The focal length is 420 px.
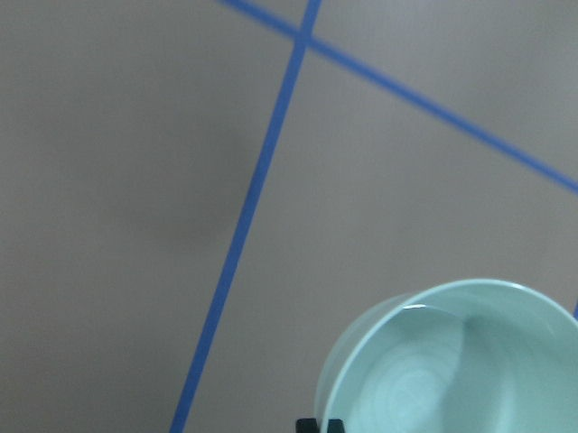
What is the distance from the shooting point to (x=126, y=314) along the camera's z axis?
293mm

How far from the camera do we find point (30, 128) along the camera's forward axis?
0.259m

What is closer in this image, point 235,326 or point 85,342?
point 85,342

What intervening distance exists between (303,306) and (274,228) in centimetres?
6.9

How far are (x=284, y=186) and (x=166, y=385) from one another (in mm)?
171

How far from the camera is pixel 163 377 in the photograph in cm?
30.5

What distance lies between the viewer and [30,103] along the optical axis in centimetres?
25.7

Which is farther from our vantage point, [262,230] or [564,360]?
[262,230]

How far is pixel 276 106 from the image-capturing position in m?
0.313

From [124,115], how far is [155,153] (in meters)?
0.032

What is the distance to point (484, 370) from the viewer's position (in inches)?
8.18

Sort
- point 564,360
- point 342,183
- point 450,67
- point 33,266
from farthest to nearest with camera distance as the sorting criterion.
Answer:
point 450,67 → point 342,183 → point 33,266 → point 564,360

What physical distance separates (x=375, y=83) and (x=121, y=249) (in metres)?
0.232

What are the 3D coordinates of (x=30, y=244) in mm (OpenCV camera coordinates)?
(-164, 16, 265)

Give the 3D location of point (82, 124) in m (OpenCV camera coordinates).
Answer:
(-0.132, -0.060, 0.269)

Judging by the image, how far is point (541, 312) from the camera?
0.183m

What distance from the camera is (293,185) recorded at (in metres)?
0.325

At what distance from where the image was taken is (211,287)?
311 millimetres

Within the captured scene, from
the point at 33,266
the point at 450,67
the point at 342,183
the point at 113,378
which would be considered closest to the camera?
the point at 33,266

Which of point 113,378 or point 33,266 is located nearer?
point 33,266

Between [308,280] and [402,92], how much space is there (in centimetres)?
17.5

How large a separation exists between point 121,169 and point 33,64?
79 mm

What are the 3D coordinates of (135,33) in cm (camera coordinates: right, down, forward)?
(-10.0, -12.1, 27.4)
